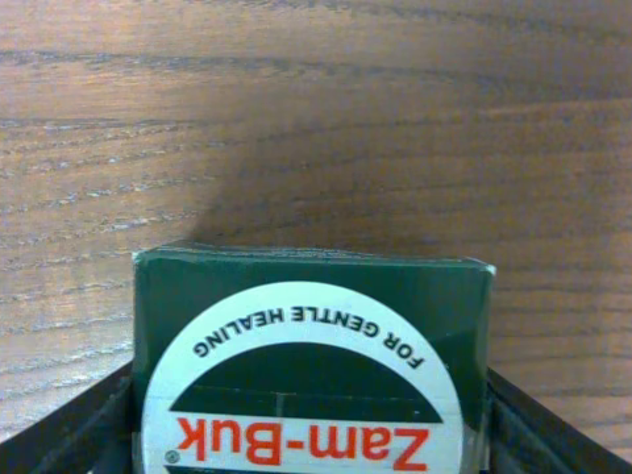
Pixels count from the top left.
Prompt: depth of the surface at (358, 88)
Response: It's 9.7 centimetres away.

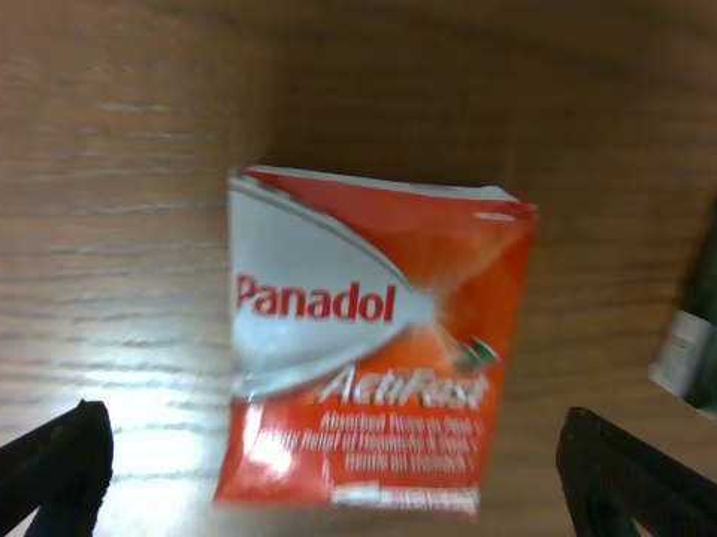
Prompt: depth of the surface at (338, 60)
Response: It's 13.3 centimetres away.

